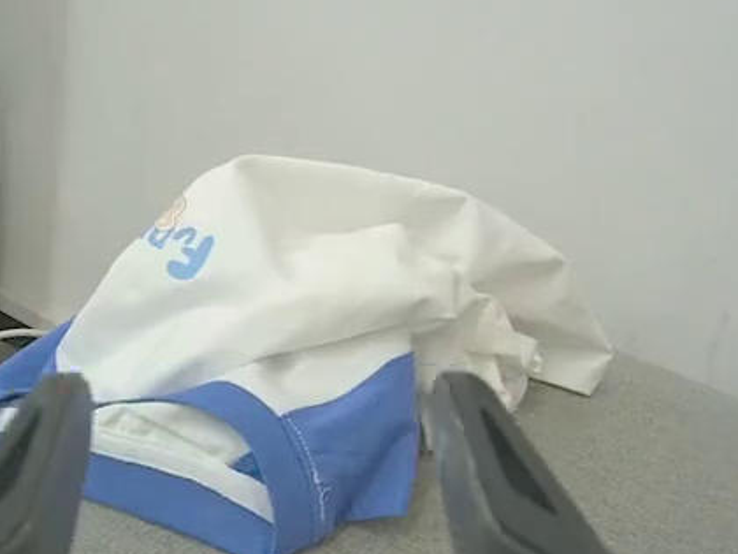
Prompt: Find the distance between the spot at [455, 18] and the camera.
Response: 739 mm

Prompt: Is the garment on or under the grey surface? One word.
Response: On

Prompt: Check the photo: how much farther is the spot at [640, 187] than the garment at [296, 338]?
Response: 359 mm

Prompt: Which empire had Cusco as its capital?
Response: Cusco was the capital of the Inca Empire.

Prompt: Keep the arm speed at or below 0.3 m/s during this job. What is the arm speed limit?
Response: The arm speed limit is 0.3 m/s.

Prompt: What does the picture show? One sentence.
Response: A crumpled white and blue garment lies on a grey surface in front of a pale wall, with two dark gripper fingers in the foreground.

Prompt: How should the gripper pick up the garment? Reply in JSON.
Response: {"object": "garment", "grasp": "pinch a raised fold of fabric", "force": "gentle", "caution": "lift slowly to avoid snagging or stretching the cloth"}

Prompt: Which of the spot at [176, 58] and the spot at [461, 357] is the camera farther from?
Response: the spot at [176, 58]

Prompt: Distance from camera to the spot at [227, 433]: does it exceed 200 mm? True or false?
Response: true

